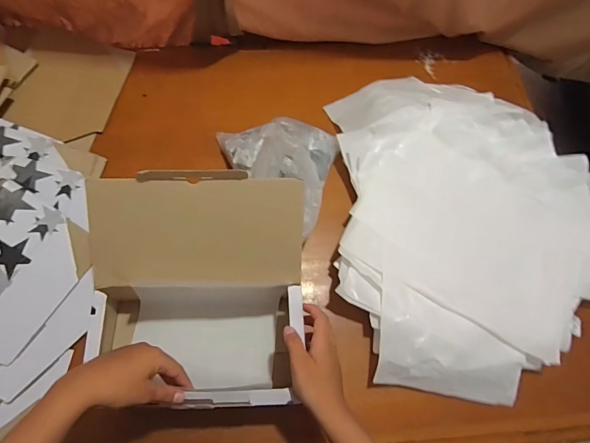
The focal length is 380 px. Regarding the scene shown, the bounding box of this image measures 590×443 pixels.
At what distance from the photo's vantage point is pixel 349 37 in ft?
2.692

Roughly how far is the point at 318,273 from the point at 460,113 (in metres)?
0.387

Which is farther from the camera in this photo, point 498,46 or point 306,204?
point 498,46

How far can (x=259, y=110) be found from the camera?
0.732 m

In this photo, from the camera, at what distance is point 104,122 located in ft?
2.299

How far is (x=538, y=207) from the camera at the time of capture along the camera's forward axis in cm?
67.5

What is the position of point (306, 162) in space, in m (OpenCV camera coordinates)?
(0.015, -0.087, 0.559)

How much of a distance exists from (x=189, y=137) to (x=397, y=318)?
479 mm

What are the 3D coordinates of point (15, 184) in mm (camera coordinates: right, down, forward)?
(-448, -59, 563)

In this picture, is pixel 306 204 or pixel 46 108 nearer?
pixel 306 204

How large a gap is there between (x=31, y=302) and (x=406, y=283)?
0.571 metres

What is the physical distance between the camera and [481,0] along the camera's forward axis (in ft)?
2.337

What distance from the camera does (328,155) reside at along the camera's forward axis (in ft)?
2.210

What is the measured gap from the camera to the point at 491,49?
857 mm

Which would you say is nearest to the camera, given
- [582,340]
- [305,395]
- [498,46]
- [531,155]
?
[305,395]

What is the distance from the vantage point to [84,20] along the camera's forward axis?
2.350 feet

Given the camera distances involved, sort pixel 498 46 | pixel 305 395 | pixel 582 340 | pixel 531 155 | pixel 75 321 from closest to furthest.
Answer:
pixel 305 395, pixel 75 321, pixel 582 340, pixel 531 155, pixel 498 46

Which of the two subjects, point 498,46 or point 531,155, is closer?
point 531,155

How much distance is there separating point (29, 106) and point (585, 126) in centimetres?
201.9

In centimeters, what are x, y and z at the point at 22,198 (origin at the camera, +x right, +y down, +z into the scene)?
(-43.5, -3.6, 56.0)

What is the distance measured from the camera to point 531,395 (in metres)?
0.582

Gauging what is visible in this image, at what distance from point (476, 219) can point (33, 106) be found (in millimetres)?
812

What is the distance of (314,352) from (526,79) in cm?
175.6
